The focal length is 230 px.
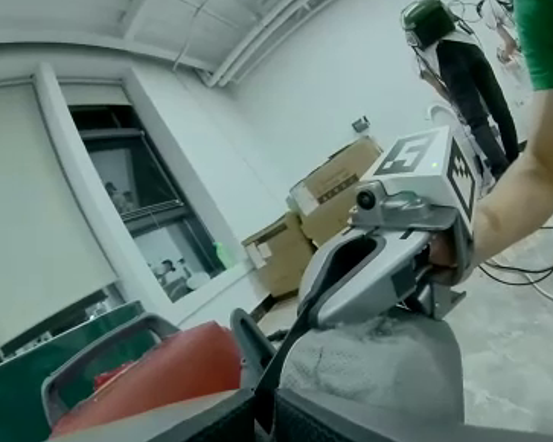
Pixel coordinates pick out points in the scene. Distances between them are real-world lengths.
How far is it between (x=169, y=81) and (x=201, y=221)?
1.592 metres

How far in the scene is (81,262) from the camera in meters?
0.994

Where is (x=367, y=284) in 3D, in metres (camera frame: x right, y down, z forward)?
(0.059, 0.039, 0.140)

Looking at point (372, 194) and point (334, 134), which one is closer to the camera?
point (372, 194)

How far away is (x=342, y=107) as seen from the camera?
2558mm

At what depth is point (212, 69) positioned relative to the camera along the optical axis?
9.025 feet

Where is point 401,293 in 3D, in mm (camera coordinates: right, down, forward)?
(88, 47, 146)

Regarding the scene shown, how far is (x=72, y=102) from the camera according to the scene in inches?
56.11

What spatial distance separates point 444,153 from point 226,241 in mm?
1730

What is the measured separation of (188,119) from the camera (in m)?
2.067

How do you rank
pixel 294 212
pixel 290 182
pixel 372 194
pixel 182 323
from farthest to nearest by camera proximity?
pixel 290 182 > pixel 294 212 > pixel 182 323 > pixel 372 194

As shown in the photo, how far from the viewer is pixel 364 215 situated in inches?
8.24

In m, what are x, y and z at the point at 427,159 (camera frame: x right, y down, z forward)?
(0.119, -0.053, 0.171)

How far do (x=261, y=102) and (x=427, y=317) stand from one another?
3210 millimetres

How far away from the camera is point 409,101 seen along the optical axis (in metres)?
2.233

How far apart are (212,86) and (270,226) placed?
2.307 m

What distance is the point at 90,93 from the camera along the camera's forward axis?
5.239 feet

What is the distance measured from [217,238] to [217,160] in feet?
2.382

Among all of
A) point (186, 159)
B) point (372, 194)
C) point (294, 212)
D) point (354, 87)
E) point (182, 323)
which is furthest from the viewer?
point (354, 87)

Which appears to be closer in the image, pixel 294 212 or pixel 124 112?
pixel 294 212

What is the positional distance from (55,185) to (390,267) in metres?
1.691

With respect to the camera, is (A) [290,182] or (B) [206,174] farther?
(A) [290,182]

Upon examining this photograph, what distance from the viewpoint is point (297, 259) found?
1.477m
